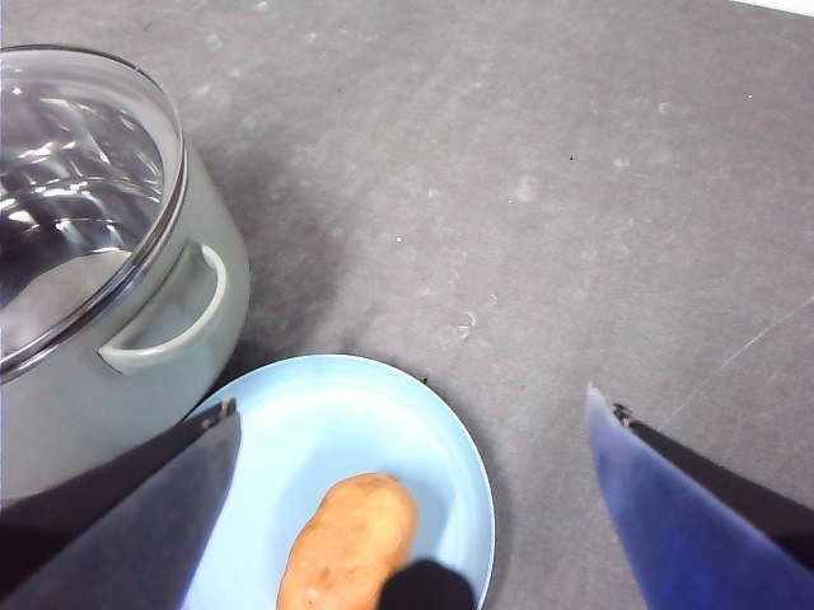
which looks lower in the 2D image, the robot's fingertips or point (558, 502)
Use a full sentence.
In the 2D image, point (558, 502) appears lower than the robot's fingertips.
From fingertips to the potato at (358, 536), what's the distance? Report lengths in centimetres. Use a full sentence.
The gap from the gripper tips to the potato at (358, 536) is around 5.3 centimetres.
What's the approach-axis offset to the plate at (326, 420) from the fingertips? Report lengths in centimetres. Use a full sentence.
The approach-axis offset between the TCP and the plate at (326, 420) is 20.1 centimetres.
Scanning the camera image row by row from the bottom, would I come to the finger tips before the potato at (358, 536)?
No.
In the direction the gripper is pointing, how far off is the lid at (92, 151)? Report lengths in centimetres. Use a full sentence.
Counting only the direction the gripper points, the lid at (92, 151) is ahead of the jaw tips by 26.6 centimetres.
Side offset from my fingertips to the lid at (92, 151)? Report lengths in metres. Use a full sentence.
The left-right offset of the lid at (92, 151) with respect to the end effector is 0.208 metres to the left.
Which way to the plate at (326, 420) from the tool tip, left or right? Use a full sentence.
Horizontally, the plate at (326, 420) is offset from the gripper to the left.
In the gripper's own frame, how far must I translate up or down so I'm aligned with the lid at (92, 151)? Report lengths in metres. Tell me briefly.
You'd move 0.029 metres up.
